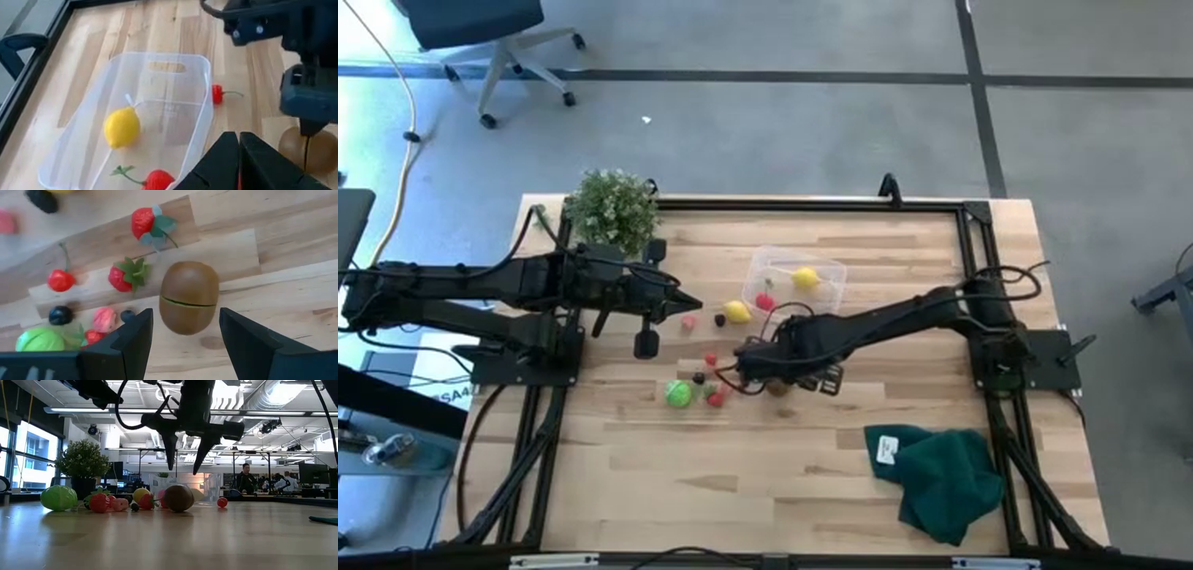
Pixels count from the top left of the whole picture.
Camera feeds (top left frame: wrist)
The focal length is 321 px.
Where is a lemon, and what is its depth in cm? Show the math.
Location: (122, 125)
Endpoints: (103, 132), (140, 123)
Span in pixels = sqrt((140 - 103)^2 + (132 - 123)^2) = 38 px
Actual span: about 4.8 cm
Distance = focal length * actual span / span in pixels = 321 * 4.8 / 38 = 40.5 cm
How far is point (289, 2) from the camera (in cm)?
24.6
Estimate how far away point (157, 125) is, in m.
0.439
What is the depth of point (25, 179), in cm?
41.2
